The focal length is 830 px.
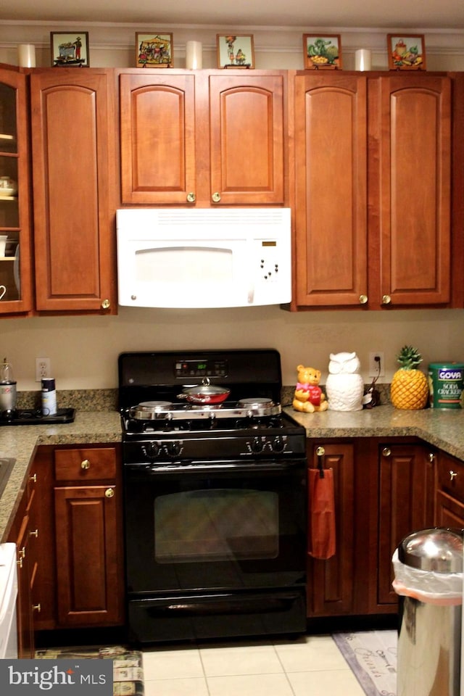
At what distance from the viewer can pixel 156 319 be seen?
3.86 meters

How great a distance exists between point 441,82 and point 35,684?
310cm

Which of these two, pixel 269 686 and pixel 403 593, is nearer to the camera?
pixel 403 593

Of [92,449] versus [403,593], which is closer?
[403,593]

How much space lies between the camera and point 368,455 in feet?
11.2

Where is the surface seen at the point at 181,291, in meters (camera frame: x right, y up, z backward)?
(-0.21, 0.24, -3.49)

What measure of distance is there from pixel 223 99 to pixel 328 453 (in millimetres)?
1549

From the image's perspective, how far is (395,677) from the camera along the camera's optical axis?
120 inches

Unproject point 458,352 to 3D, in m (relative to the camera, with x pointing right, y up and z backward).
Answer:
(1.10, -0.02, -4.04)

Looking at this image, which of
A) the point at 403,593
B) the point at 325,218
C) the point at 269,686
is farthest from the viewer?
the point at 325,218

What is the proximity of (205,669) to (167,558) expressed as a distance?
0.44 m

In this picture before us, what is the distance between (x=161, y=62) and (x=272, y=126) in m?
0.55

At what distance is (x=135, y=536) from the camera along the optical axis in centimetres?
331

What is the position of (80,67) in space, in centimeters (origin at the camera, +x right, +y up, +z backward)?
(-63, 117, -346)

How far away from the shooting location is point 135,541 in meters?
3.31

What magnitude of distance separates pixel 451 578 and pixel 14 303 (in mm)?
2054

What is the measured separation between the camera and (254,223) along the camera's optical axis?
3510 millimetres

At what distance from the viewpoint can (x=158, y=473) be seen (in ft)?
10.8

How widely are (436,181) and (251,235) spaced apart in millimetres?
858

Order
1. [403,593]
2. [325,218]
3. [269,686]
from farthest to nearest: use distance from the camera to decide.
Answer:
[325,218] > [269,686] > [403,593]

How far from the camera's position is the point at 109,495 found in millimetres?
3320

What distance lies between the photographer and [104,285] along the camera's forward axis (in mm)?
3510
